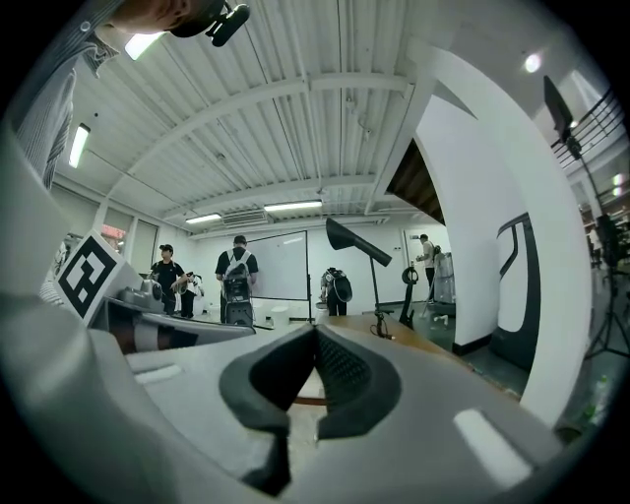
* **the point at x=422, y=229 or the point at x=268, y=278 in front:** the point at x=268, y=278
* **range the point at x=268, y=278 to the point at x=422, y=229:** 4.33 metres
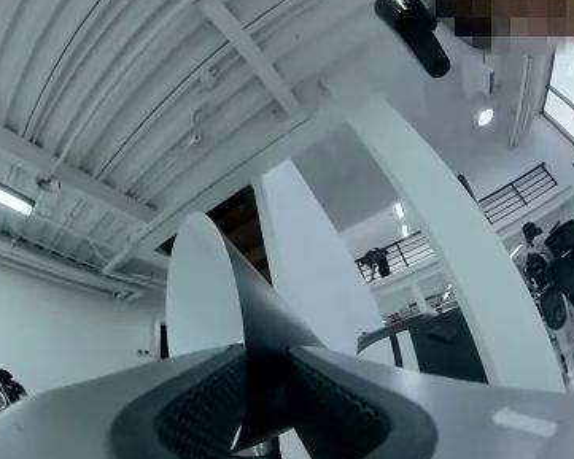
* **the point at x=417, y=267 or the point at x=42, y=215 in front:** the point at x=42, y=215
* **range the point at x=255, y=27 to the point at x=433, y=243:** 1.57 metres
